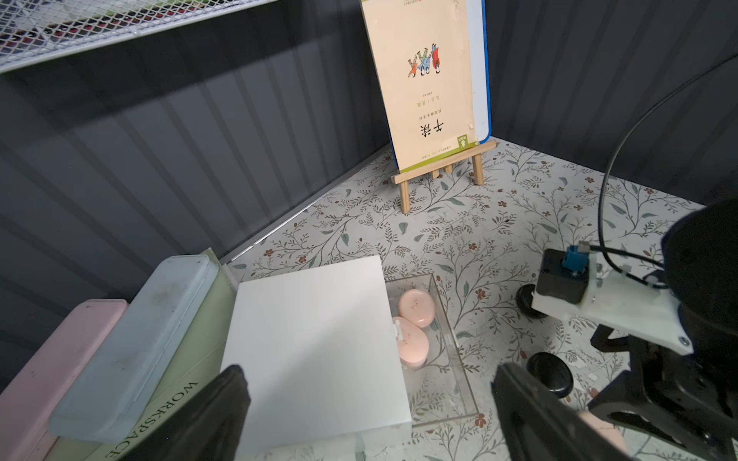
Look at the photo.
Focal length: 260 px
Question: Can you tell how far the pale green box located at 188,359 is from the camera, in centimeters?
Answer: 30.3 centimeters

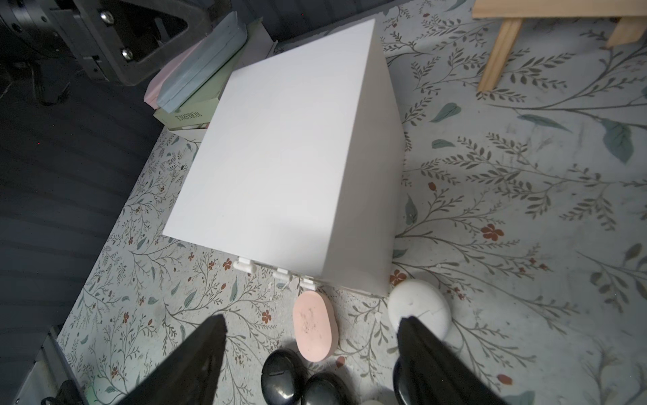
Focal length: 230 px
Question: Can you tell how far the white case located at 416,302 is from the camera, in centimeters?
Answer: 19.4 centimeters

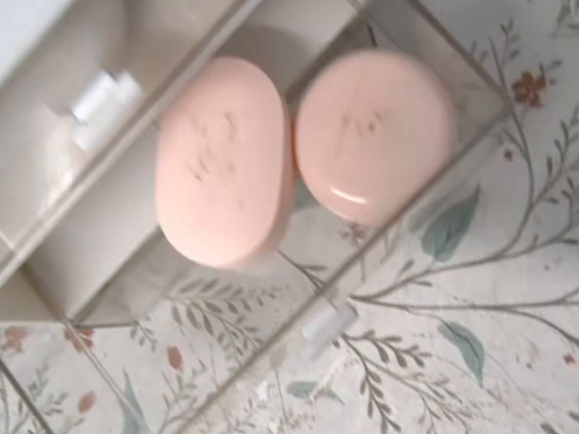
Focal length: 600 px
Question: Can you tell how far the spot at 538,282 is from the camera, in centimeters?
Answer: 23.0 centimeters

